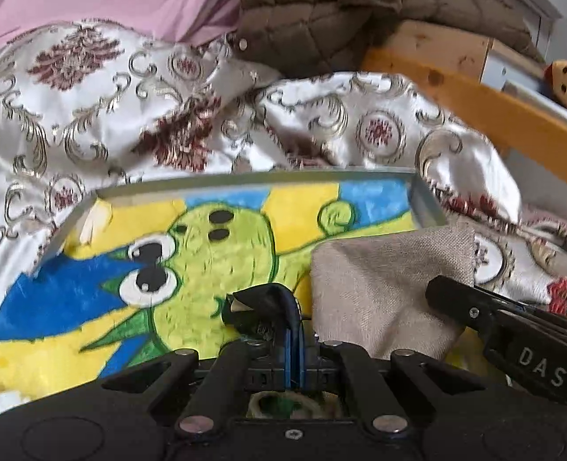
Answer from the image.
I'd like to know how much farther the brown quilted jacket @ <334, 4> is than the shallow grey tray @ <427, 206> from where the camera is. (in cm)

21.6

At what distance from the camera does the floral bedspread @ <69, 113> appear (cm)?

35.7

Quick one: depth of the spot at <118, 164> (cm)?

39.2

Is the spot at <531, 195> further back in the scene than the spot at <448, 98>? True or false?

false

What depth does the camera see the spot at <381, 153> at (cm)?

37.8

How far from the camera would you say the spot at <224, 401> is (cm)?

6.7

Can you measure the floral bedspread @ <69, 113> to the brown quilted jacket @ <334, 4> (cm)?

47.1

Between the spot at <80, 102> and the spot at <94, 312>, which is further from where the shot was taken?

spot at <80, 102>

